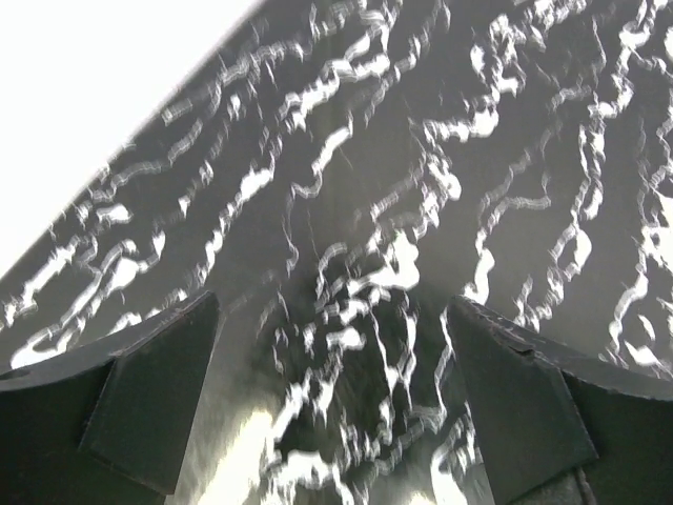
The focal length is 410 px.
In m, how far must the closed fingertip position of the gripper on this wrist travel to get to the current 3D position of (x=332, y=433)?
0.119

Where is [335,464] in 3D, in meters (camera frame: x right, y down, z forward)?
(-0.001, 0.116, 0.228)

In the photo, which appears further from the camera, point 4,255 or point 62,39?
point 62,39

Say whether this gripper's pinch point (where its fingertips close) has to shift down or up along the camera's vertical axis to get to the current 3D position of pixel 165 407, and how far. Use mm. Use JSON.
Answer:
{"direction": "down", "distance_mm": 20}

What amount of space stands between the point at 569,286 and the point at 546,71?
0.681ft

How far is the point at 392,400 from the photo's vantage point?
24.3cm

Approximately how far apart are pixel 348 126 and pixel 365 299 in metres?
0.147

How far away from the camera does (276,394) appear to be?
24.4cm

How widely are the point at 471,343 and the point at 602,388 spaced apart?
0.058 m

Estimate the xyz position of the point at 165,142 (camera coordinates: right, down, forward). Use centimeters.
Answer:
(-13.7, -9.0, 32.3)

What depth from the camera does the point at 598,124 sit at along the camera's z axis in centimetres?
33.6

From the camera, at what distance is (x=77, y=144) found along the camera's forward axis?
0.321m

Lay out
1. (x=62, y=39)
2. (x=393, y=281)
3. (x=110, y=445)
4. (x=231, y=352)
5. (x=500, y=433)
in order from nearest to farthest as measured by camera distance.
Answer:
(x=110, y=445) < (x=500, y=433) < (x=231, y=352) < (x=393, y=281) < (x=62, y=39)

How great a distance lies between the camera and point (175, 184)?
0.307 m

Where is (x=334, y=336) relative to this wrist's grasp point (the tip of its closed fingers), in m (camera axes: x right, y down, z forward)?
(0.000, 0.031, 0.110)

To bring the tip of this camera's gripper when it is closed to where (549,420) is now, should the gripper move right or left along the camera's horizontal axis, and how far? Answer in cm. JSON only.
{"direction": "right", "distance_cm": 4.3}

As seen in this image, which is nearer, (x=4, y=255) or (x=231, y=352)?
(x=231, y=352)

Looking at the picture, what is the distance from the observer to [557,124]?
0.336 metres

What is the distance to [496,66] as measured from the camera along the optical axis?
0.363 metres

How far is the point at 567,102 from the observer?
1.136 ft

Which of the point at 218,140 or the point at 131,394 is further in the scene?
the point at 218,140

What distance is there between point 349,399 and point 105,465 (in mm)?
177

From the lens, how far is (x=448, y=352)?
255 millimetres

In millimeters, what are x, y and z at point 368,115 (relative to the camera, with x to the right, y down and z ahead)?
(25, -116, 337)

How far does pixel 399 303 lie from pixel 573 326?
114mm

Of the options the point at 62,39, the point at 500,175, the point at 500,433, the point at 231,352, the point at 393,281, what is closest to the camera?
the point at 500,433

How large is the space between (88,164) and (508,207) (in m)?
0.320
